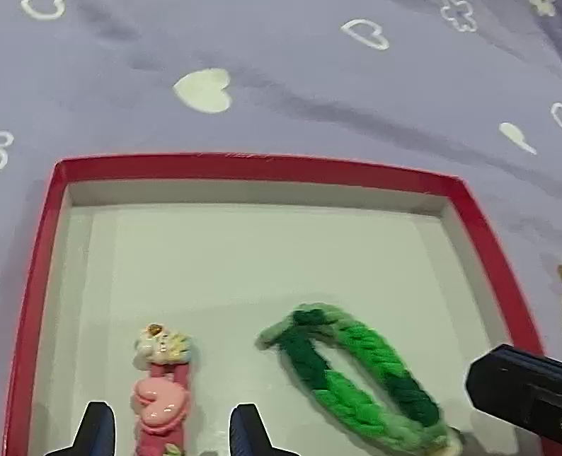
camera-nearest of pixel (231, 302) and pixel (310, 452)	Pixel (310, 452)
pixel (261, 273) compared to pixel (391, 15), nearer	Pixel (261, 273)
pixel (35, 346) z-depth	129mm
camera-to-pixel (305, 288) distance	194mm
viewer distance to pixel (388, 94)	296mm
distance from pixel (231, 302) to pixel (35, 346)	82mm
